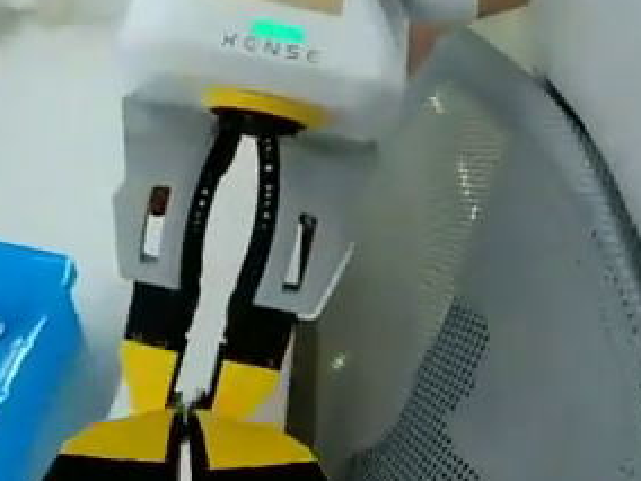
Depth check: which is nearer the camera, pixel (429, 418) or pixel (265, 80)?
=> Pixel (265, 80)
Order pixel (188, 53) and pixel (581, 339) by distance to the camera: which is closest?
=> Pixel (188, 53)
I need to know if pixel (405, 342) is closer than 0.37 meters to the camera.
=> Yes
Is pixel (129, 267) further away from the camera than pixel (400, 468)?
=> No
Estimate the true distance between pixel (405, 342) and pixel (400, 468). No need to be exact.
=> 0.07 meters
